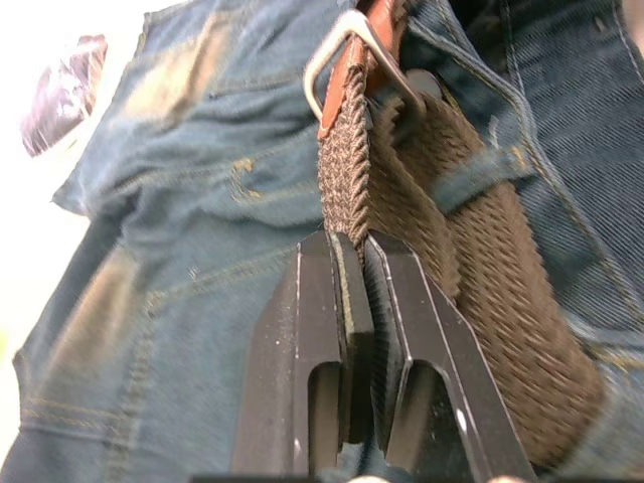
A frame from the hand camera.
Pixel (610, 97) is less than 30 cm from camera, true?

yes

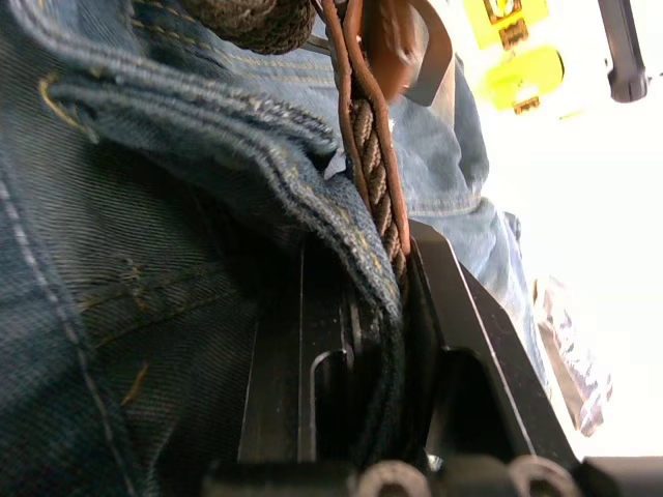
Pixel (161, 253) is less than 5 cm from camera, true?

no

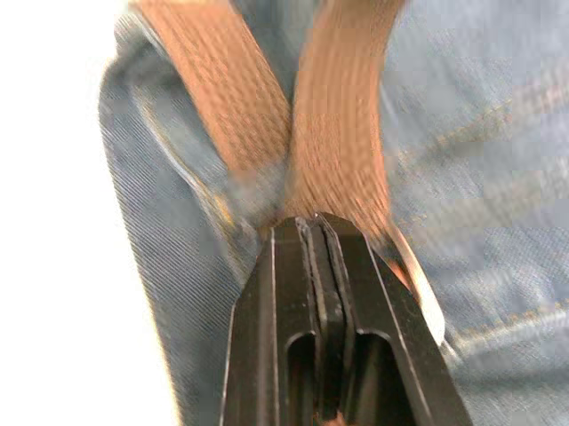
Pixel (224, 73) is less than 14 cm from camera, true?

yes

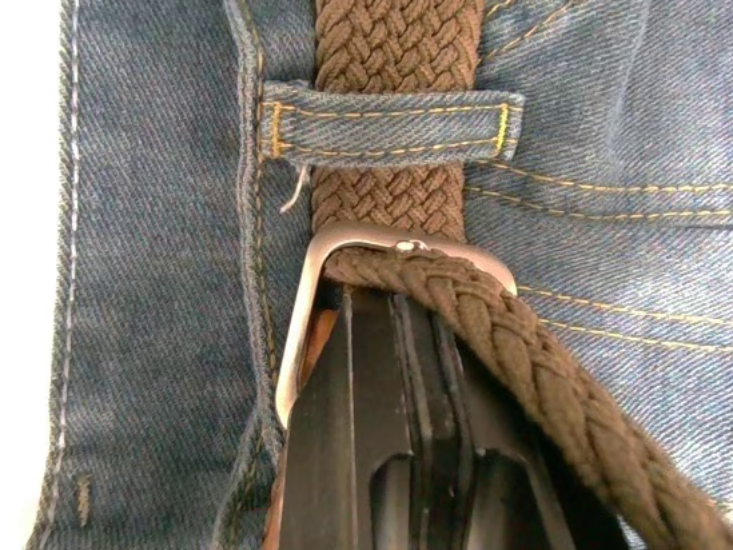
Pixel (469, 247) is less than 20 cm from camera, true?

yes

